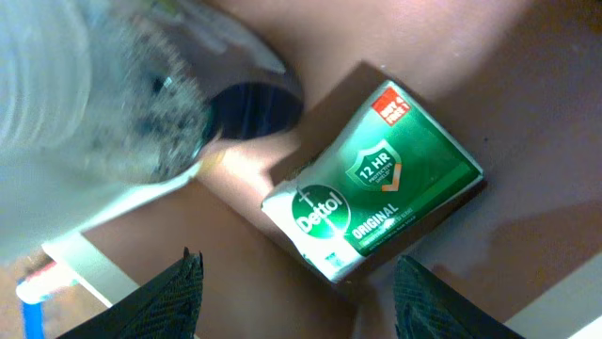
Test item: indicate whether the green soap carton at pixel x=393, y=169 is located left or right of the gripper.
right
Does pointing the jaws straight at the green soap carton require an upward or a downward shift in the gripper camera image?
up
How far ahead of your fingertips is the green soap carton, counting only the way the gripper faces? (Unit: centimeters) Number only.
3.9
